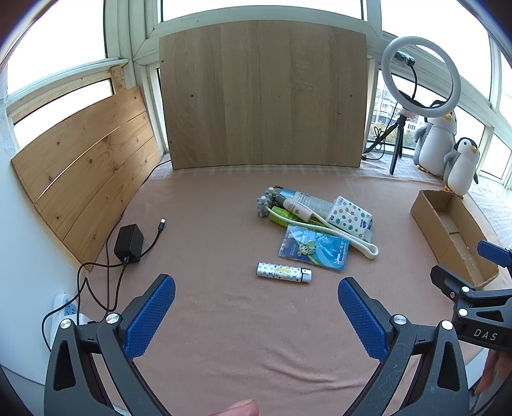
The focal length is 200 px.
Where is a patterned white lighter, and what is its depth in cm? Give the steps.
Position in the image: (283, 272)
Edges: (256, 268), (311, 276)
Apparent span = √((311 - 256)² + (276 - 268)²) = 56 px
Actual span ≈ 8.1 cm
Depth = focal length × actual span / apparent span = 200 × 8.1 / 56 = 28.9 cm
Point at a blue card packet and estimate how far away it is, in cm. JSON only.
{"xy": [315, 248], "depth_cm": 30.2}
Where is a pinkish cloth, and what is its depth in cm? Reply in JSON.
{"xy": [224, 320], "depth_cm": 23.6}
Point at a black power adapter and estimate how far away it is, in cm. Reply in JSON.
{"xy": [129, 243], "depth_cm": 28.3}
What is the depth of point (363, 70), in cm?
34.9
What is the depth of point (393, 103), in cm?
45.8
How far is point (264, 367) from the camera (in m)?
0.19
